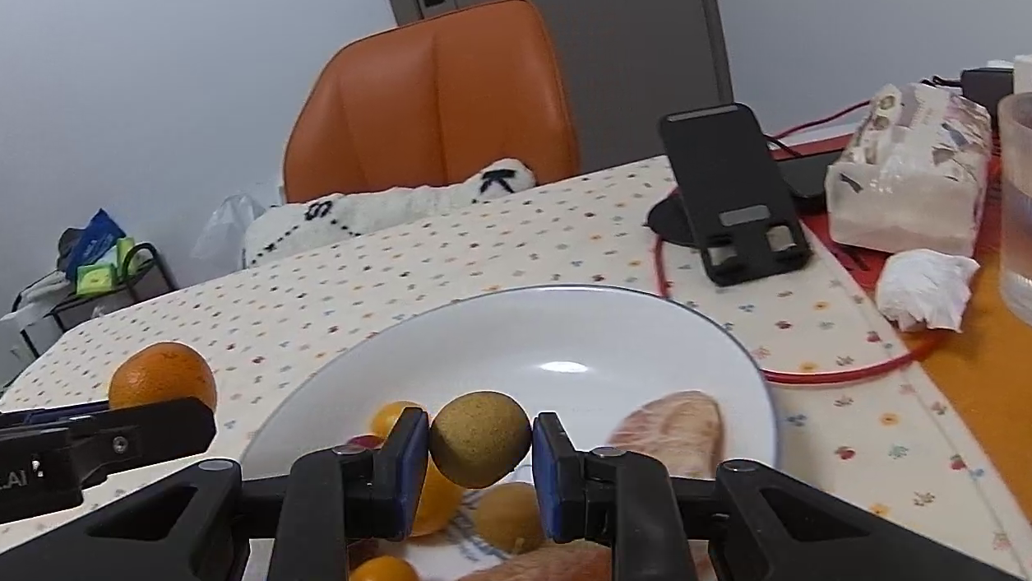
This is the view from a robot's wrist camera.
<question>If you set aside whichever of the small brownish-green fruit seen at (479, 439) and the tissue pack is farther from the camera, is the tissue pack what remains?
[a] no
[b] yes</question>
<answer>[a] no</answer>
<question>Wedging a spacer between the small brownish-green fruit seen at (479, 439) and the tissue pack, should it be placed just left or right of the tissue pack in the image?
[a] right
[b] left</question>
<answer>[b] left</answer>
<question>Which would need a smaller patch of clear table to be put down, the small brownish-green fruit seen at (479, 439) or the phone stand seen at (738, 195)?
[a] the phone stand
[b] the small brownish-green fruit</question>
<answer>[b] the small brownish-green fruit</answer>
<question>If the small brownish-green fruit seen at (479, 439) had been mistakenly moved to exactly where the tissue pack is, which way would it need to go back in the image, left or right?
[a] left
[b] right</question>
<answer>[a] left</answer>
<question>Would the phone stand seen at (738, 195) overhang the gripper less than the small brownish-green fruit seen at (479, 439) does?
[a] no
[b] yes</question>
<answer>[a] no</answer>
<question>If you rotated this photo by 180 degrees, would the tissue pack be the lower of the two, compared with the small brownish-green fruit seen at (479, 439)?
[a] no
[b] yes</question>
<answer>[b] yes</answer>
